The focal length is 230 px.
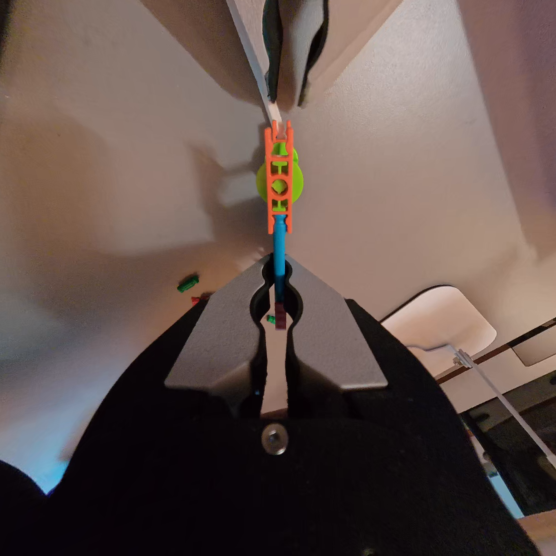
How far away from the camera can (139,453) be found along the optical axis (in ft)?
0.156

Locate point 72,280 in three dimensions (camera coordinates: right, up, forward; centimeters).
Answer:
(-15.0, -0.2, 17.0)

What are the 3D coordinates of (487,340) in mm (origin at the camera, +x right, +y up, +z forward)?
(261, -77, 290)

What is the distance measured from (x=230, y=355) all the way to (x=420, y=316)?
0.785ft

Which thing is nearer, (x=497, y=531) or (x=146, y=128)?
(x=497, y=531)

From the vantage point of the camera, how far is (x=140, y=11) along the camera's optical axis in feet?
0.327

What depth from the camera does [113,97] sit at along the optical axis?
115 mm

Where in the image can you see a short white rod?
(276, 117)

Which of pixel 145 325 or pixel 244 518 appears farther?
pixel 145 325

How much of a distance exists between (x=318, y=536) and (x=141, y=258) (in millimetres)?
176

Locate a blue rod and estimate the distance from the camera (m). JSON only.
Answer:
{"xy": [279, 249], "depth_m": 0.109}

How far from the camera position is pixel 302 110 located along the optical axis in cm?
12.8

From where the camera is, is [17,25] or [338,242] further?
[338,242]

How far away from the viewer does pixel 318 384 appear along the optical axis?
0.068 metres

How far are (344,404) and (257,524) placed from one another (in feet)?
0.099

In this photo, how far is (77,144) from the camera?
0.406 ft

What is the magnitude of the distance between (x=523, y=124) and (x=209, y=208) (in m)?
0.207

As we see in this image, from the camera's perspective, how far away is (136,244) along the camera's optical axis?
16.1 centimetres

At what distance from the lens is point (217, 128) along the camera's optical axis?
0.421 ft
